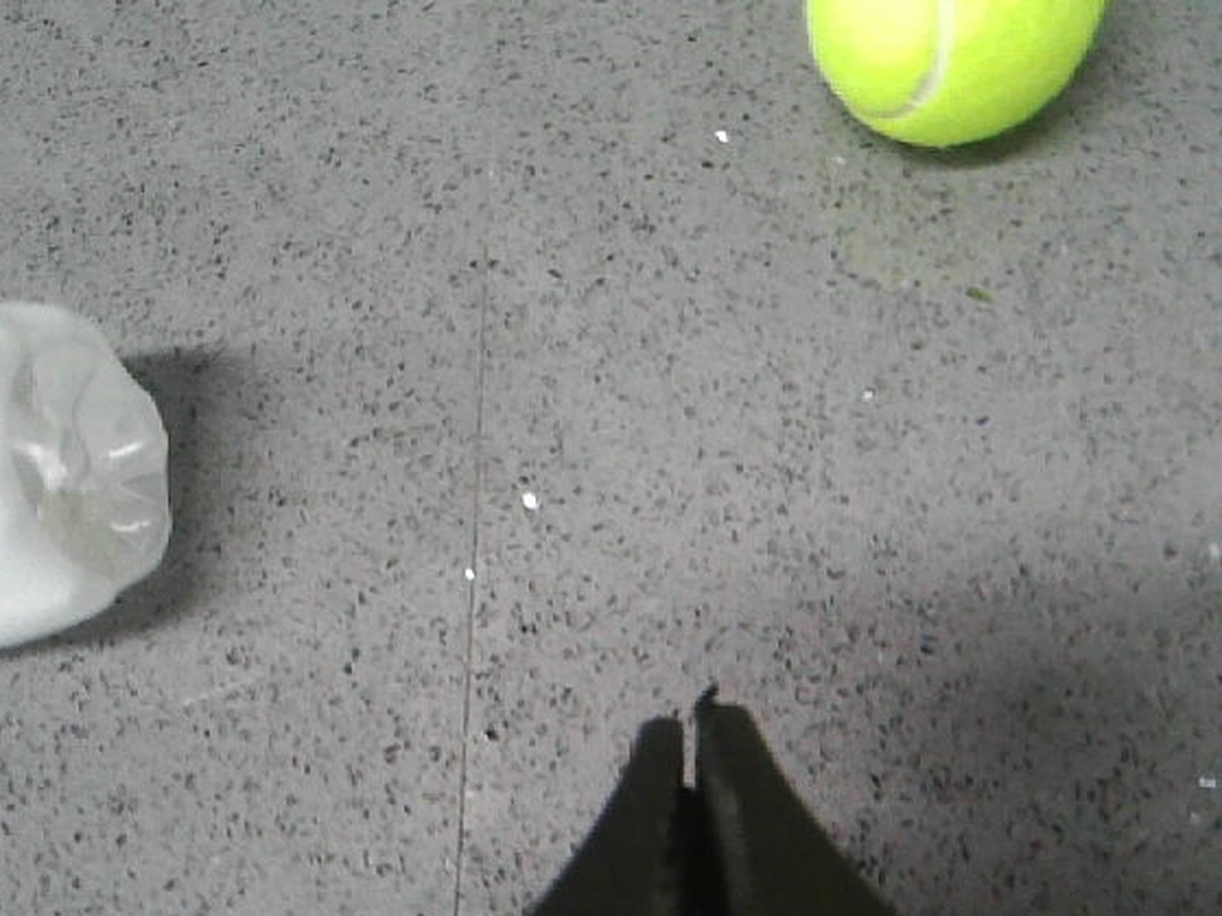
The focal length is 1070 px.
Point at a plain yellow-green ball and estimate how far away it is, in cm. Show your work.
Position in the image: (930, 71)
Opposite edges: (823, 73), (1072, 73)
Span in pixels = 1072 - 823 = 249 px
Physical span: about 5.6 cm
Depth = focal length * physical span / span in pixels = 1070 * 5.6 / 249 = 24.1 cm
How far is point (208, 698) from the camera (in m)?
0.248
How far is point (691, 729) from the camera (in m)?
0.229
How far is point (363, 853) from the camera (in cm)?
23.1
